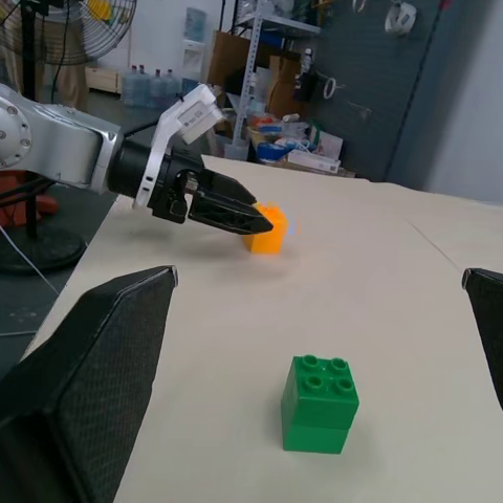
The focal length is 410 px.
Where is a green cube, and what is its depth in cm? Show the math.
Location: (321, 403)
Edge pixels: (316, 451), (323, 358)
Apparent size = sqrt((323 - 316)^2 + (451 - 358)^2) = 93 px
Real size ≈ 4.9 cm
Depth = focal length * real size / apparent size = 410 * 4.9 / 93 = 21.6 cm
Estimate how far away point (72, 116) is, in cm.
32.6
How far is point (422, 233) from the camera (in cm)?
59.1
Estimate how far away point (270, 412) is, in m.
0.24
